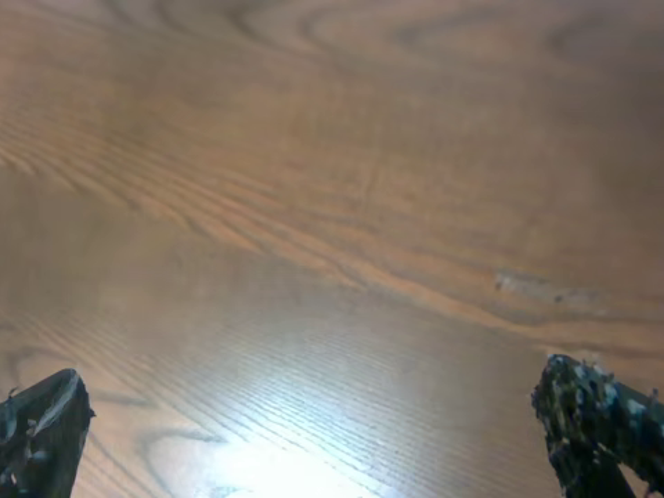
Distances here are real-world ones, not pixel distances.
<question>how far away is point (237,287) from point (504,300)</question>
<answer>24.5 centimetres</answer>
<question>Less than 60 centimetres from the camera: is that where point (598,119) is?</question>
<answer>yep</answer>
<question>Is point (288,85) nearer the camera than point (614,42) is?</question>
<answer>nope</answer>
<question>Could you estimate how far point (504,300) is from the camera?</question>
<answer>37.8 centimetres</answer>
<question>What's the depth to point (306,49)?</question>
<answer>46.9 centimetres</answer>
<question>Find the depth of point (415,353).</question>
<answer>38.9 centimetres</answer>
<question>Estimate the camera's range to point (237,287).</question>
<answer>44.4 centimetres</answer>
